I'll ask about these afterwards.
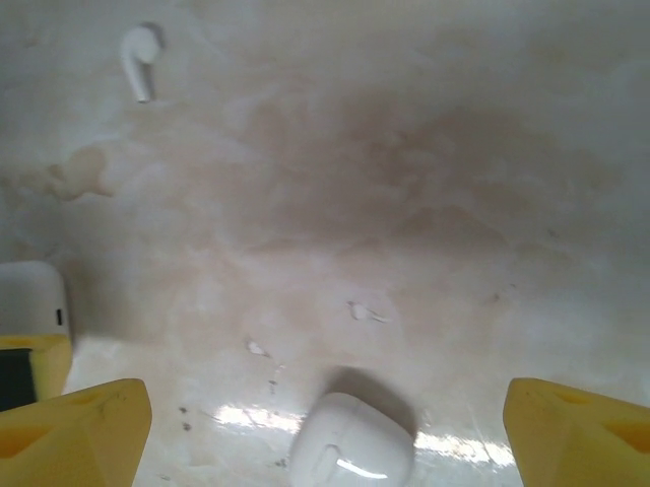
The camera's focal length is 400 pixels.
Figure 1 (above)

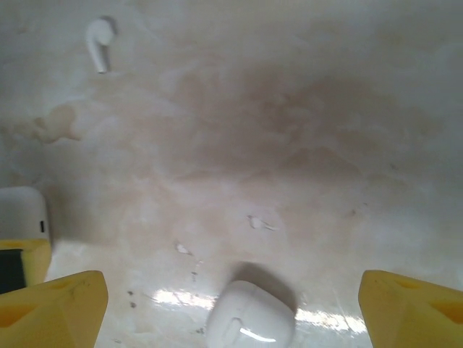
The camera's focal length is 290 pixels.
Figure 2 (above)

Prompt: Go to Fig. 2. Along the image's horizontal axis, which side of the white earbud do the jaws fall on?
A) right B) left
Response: A)

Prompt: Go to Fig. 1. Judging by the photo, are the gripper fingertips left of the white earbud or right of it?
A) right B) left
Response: A)

